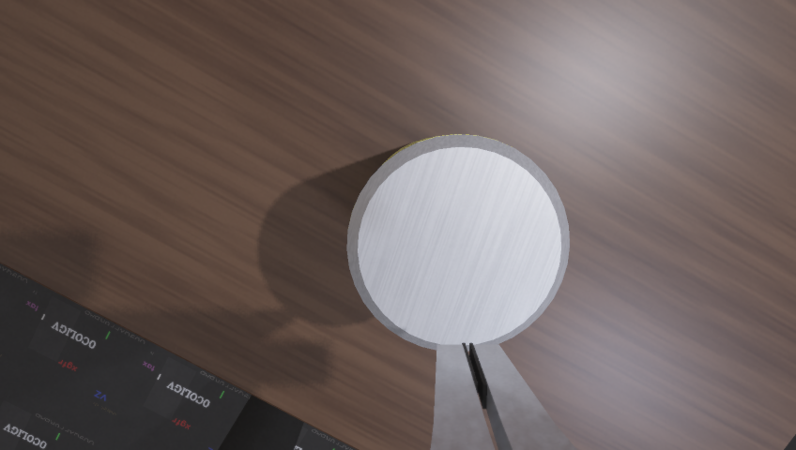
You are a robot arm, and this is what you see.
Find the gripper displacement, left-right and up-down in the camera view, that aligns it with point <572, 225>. right: 7.4 cm and up: 1.2 cm
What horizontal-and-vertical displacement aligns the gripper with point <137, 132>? left: 15.9 cm and up: 6.2 cm
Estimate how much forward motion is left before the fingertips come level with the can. 3.9 cm
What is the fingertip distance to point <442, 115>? 16.4 cm
